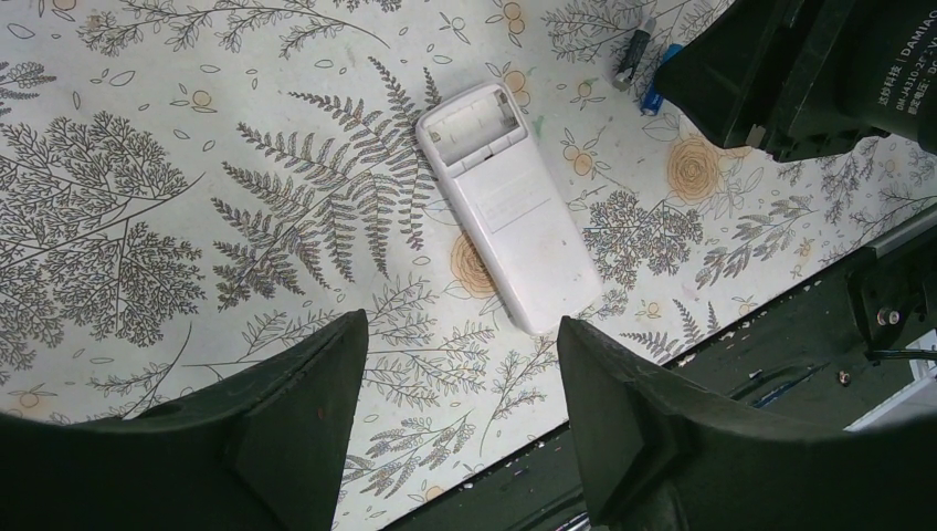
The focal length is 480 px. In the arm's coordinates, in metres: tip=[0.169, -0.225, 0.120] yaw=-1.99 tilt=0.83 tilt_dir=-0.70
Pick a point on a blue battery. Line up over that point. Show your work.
Blue battery: pixel (652, 102)
Spot straight below the gripper: (407, 289)
Offset right in the picture ≈ 0.143 m
Offset up in the picture ≈ 0.106 m
Picture right, in the arm's axes = (cos(yaw), sin(yaw)) = (cos(-1.99), sin(-1.99)) = (-0.407, -0.913)
Picture up, in the arm's axes = (-sin(yaw), cos(yaw)) = (0.913, -0.407)
Move = offset right · picture right + offset up · picture up = 0.143 · (-0.407, -0.913) + 0.106 · (0.913, -0.407) = (0.039, -0.174) m
New position = tip + move = (0.169, -0.225) + (0.039, -0.174) = (0.208, -0.399) m
Distance to move = √(0.039² + (-0.174)²) = 0.178 m
Already lined up (within 0.02 m)? 0.178 ≥ 0.02, so no
